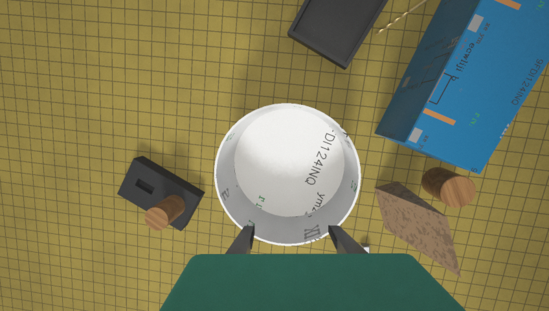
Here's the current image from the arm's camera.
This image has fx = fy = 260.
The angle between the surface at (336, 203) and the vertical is 3°.
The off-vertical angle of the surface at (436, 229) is 15°.
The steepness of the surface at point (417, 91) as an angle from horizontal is 90°.
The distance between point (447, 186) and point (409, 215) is 4 cm.
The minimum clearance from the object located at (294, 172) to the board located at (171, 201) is 4 cm.
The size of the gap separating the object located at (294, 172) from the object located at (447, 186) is 7 cm.
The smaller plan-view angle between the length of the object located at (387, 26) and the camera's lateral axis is 34°.
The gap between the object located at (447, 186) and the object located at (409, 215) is 2 cm.
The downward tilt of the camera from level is 79°.
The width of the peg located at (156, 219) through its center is 2 cm.
